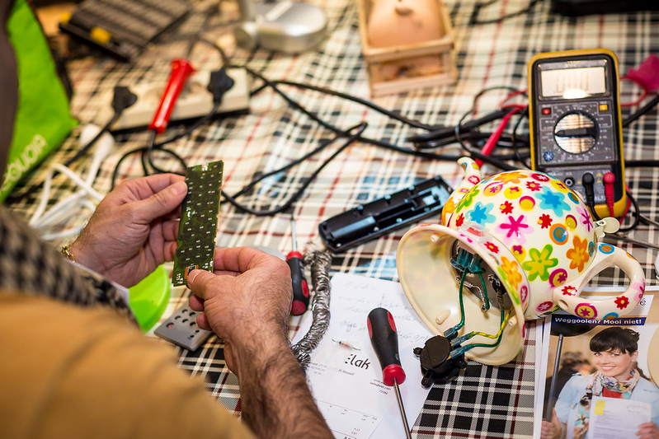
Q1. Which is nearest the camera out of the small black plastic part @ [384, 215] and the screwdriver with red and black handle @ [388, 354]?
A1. The screwdriver with red and black handle.

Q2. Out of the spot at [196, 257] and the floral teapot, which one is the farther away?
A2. The spot at [196, 257].

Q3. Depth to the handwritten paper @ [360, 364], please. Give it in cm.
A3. About 81.9 cm.

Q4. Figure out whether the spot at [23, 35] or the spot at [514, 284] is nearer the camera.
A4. The spot at [514, 284].

